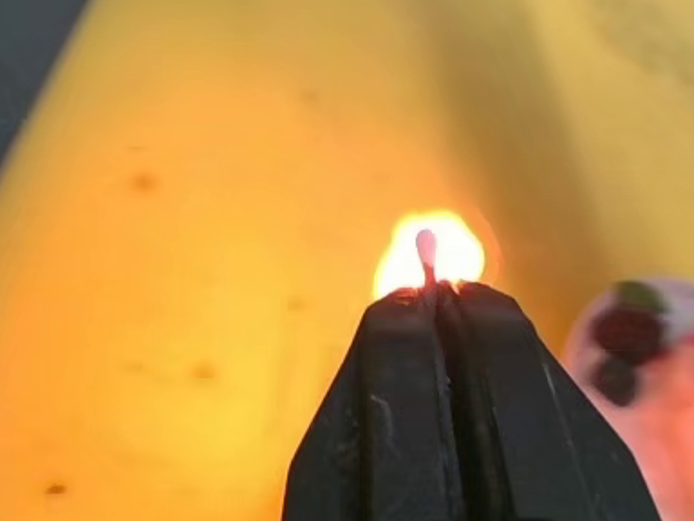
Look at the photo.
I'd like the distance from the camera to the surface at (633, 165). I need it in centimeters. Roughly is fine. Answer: 29 cm.
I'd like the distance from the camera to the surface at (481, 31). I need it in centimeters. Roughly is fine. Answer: 31 cm.
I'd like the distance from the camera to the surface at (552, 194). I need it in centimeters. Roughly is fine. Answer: 26 cm.
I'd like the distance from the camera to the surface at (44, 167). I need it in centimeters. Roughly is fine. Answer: 19 cm.
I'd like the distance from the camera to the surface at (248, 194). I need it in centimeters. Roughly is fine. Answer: 21 cm.
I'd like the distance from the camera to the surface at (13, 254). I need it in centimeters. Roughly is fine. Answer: 17 cm.
